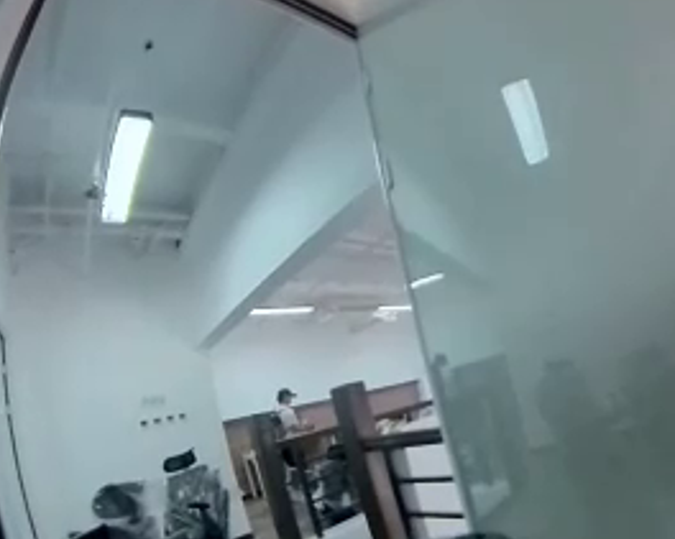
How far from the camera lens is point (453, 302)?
2.799 ft

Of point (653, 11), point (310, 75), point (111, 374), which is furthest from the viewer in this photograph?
point (111, 374)

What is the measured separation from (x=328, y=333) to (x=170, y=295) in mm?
1623

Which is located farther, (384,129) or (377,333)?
(377,333)

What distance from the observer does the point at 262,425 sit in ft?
8.996

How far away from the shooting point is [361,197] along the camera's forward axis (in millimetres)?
1853

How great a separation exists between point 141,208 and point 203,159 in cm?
81.6

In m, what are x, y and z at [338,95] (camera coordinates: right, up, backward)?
(-0.022, 0.905, -2.023)

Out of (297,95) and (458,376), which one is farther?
(297,95)

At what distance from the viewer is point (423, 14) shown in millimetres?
1035

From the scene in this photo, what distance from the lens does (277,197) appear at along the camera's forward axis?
2484 mm

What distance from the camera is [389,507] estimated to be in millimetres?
1621

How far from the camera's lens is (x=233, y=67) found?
271.1cm

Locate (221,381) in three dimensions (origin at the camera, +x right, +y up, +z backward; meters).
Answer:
(-1.155, -1.045, -3.714)

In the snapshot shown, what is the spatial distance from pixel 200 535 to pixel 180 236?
9.069 ft

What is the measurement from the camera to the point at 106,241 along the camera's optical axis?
146.55 inches

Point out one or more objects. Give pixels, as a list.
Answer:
- door (650,284)

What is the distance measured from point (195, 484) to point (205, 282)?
1.685m
